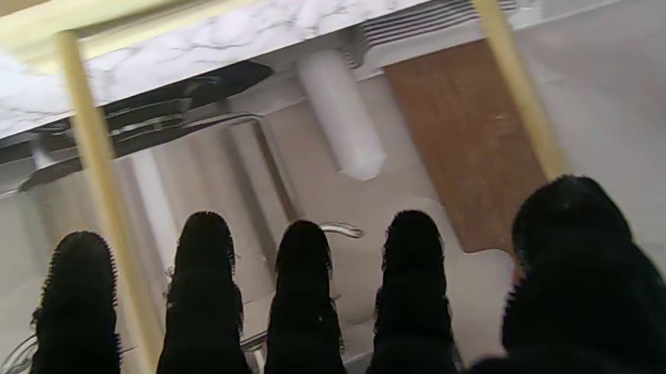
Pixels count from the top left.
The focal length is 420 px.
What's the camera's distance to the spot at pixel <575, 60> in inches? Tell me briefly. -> The distance from the camera to the spot at pixel <575, 60> is 22.2 inches.
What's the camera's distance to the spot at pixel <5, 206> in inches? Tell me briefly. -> The distance from the camera to the spot at pixel <5, 206> is 15.6 inches.
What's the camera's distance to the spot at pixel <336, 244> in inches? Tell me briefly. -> The distance from the camera to the spot at pixel <336, 244> is 18.0 inches.
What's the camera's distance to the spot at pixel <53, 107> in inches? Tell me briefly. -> The distance from the camera to the spot at pixel <53, 107> is 14.2 inches.
